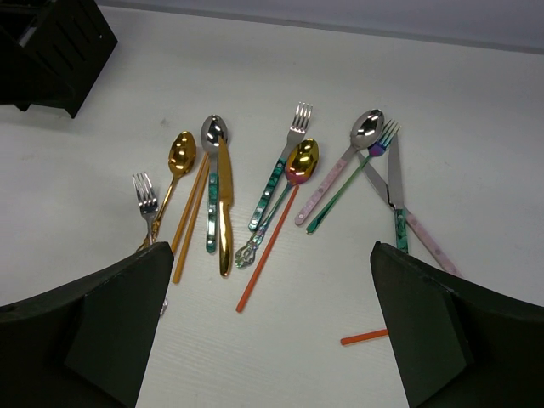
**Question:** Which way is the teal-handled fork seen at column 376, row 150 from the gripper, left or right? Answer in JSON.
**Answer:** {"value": "right"}

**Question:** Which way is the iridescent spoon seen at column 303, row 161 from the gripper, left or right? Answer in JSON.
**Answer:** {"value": "right"}

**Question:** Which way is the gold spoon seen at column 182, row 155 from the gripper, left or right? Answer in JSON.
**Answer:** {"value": "left"}

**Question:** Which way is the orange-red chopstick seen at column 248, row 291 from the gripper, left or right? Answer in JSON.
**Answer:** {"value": "left"}

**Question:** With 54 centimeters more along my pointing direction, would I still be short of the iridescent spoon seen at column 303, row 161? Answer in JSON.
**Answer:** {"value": false}

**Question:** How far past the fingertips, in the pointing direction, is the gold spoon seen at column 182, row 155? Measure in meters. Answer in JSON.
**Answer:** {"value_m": 0.286}

